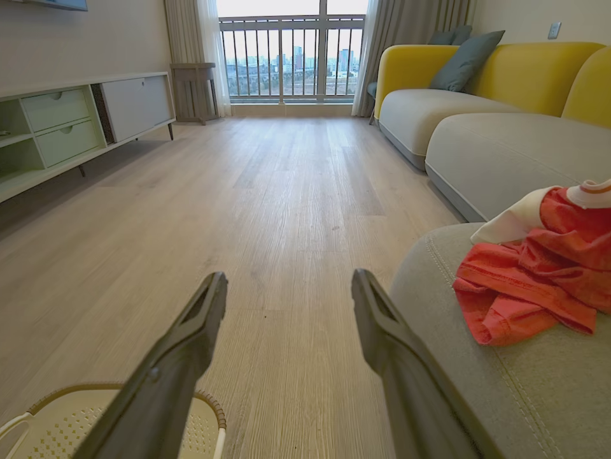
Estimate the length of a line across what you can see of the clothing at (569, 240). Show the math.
Real size ~ 13.9 cm
Edges: (561, 188), (585, 333)
Size in pixels = sqrt((585 - 561)**2 + (333 - 188)**2) = 147 px
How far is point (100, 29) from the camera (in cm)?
225.4
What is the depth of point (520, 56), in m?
1.785
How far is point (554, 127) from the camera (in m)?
1.105
